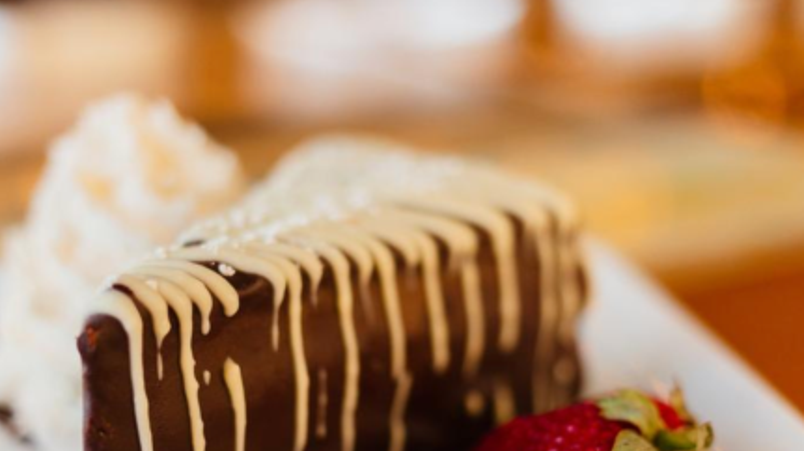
**Question:** I'm wondering how far the whipped cream dollop at [90, 245] is from the spot at pixel [676, 336].
**Answer:** About 128 mm.

**Question:** what depth is the whipped cream dollop at [90, 245] at
**Answer:** About 360 mm.

**Question:** How far is the slice of chocolate cake at [316, 358] from where the picture was taken?
**Answer:** About 320 mm.

**Question:** farther from camera: the spot at pixel [674, 351] or the spot at pixel [353, 353]?
**Answer:** The spot at pixel [674, 351].

